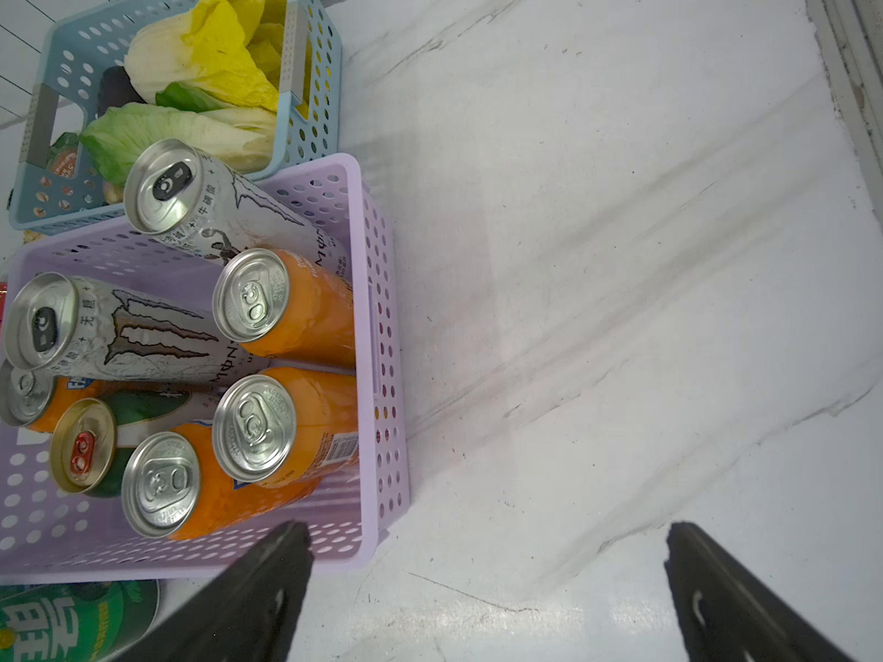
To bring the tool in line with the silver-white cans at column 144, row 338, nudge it left.
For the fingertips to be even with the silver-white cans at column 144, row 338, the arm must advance 0.144 meters.
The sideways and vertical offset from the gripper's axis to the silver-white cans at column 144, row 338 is 0.221 meters left and 0.021 meters down.
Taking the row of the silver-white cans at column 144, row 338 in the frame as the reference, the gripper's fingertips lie below it.
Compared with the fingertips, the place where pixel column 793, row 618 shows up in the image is lower.
